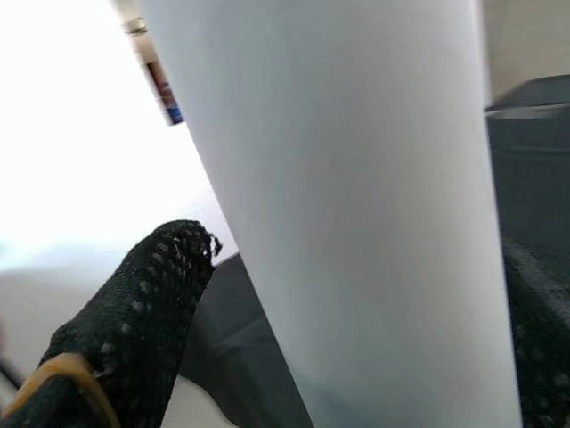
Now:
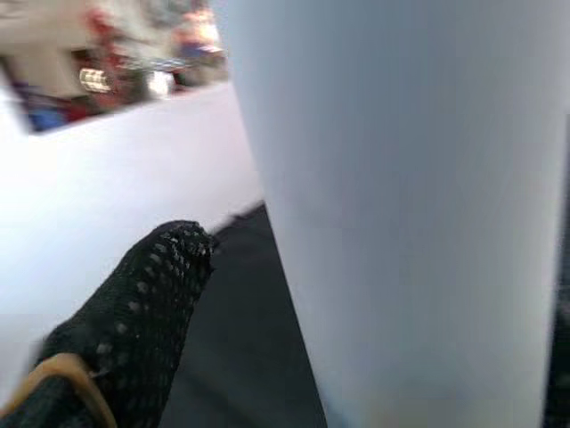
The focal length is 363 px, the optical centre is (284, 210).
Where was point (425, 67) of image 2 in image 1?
out of view
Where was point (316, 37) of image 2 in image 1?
out of view
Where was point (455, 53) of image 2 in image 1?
out of view
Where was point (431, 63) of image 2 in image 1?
out of view
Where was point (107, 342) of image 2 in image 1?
on the gripper
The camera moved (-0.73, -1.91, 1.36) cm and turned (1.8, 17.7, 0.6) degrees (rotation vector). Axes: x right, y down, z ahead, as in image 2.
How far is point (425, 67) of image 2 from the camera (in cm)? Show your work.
Same point in image 1: out of view, so can't triangulate
Depth ≈ 4.2 cm
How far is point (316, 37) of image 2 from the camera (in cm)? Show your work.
Same point in image 1: out of view, so can't triangulate
Depth ≈ 4.1 cm
